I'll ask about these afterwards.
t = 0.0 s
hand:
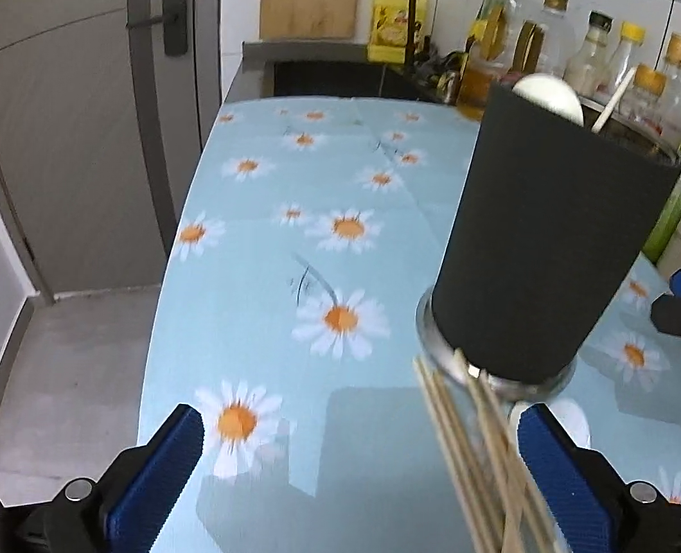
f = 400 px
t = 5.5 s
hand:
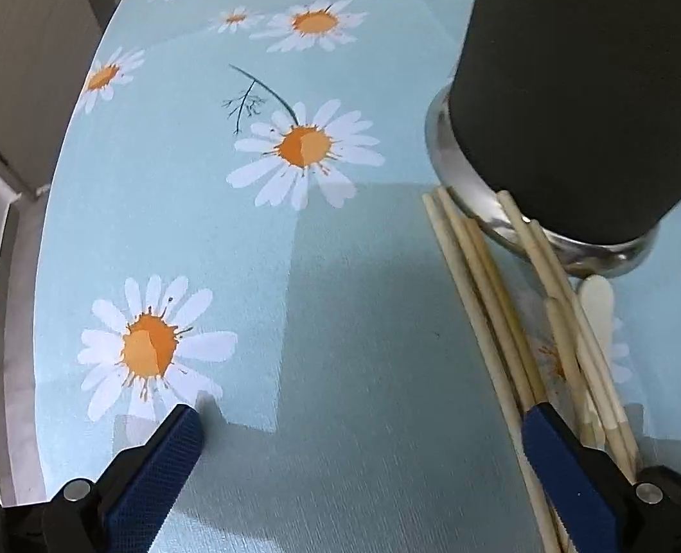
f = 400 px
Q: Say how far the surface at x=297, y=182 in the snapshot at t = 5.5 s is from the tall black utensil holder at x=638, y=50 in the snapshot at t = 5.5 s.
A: That's roughly 0.12 m.
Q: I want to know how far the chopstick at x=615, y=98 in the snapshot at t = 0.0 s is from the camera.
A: Around 0.16 m.
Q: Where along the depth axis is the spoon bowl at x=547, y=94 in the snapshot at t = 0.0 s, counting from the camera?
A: I'd say 0.14 m.
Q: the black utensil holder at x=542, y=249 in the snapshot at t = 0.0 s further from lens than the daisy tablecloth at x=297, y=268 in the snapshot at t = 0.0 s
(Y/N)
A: N.
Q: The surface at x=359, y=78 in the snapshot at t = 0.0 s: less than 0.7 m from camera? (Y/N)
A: N.
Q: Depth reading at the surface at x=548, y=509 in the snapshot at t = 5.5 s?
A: It's 0.10 m away.
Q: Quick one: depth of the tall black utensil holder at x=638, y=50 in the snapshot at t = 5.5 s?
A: It's 0.06 m away.
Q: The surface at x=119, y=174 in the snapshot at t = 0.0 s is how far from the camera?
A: 1.13 m or so.
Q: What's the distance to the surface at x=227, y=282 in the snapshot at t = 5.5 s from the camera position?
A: It's roughly 0.13 m from the lens.
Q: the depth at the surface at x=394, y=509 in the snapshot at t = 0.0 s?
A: Close to 0.17 m.
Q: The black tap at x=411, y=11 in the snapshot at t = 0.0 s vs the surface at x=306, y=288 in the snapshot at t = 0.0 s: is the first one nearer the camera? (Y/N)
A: N.
